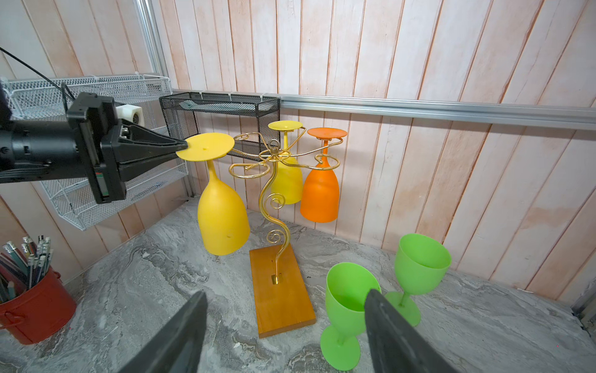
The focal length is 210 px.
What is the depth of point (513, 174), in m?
0.44
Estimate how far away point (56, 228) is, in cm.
55.5
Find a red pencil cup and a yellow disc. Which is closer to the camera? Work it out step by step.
Red pencil cup: at (40, 311), depth ≈ 41.4 cm
Yellow disc: at (209, 145), depth ≈ 28.7 cm
Compare the depths: 28.7 < 41.4
Closer: yellow disc
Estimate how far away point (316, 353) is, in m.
0.40
